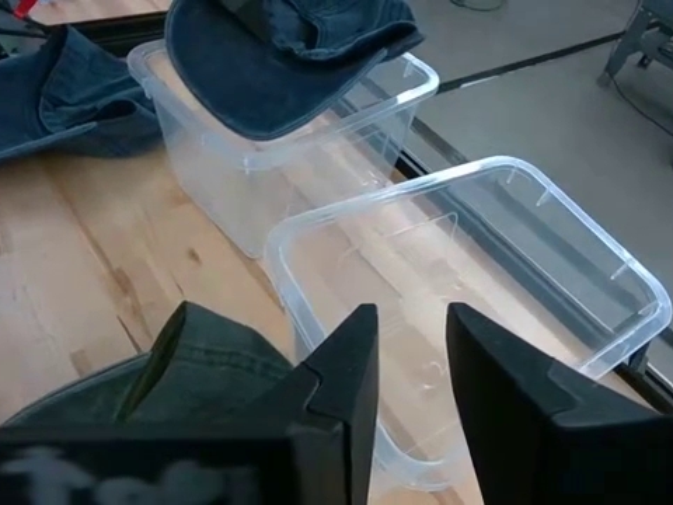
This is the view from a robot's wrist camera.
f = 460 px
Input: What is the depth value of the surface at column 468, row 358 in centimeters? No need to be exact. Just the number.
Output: 9
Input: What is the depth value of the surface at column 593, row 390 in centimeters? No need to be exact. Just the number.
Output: 6
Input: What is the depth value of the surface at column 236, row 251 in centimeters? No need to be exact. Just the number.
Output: 47
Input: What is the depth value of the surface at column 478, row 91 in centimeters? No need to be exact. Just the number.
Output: 245
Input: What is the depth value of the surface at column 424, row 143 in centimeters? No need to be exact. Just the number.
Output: 207
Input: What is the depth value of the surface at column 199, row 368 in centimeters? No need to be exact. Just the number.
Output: 34
